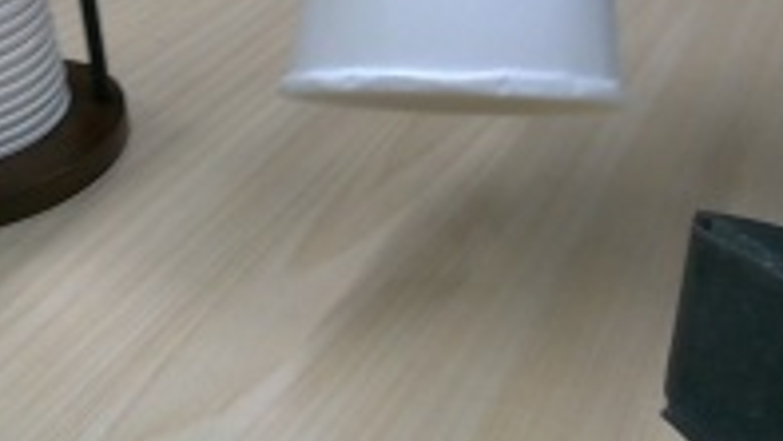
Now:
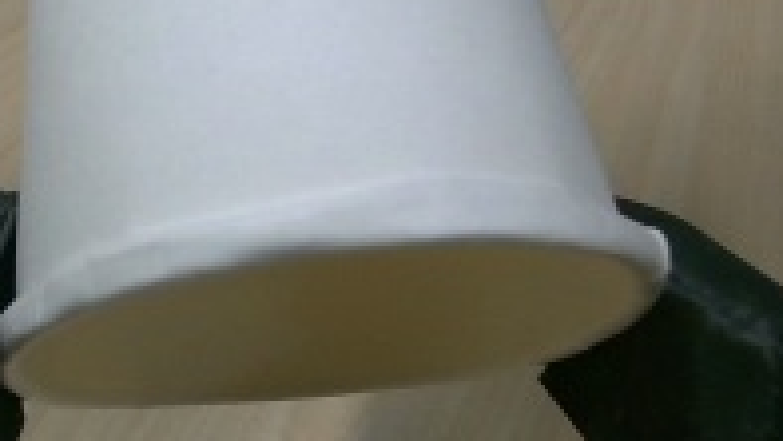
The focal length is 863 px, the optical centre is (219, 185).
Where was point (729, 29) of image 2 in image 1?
[720, 7]
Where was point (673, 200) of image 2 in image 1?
[629, 125]
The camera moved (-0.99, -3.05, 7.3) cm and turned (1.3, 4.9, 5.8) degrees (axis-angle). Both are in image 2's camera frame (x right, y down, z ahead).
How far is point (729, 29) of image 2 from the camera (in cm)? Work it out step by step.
In image 1: (720, 7)
Lens distortion: small
Without the rotation = (720, 7) rotated by (-1.3, -4.9, -5.8) degrees = (606, -9)
Shift in x = 606 - 729 = -123 px
Pixels from centre = 606 - 219 = 387 px
Depth = (focal length · move right - pixels from centre · move ahead) / shift = (863 · (-0.99) - 387 · 7.3) / (-123) = (-854.37 - 2825.1) / (-123) = -3679.47 / (-123) = 29.9 cm
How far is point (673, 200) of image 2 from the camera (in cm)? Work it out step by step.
In image 1: (629, 125)
Lens distortion: small
Without the rotation = (629, 125) rotated by (-1.3, -4.9, -5.8) degrees = (535, 110)
Shift in x = 535 - 673 = -138 px
Pixels from centre = 535 - 219 = 316 px
Depth = (focal length · move right - pixels from centre · move ahead) / shift = (863 · (-0.99) - 316 · 7.3) / (-138) = (-854.37 - 2306.8) / (-138) = -3161.17 / (-138) = 22.9 cm
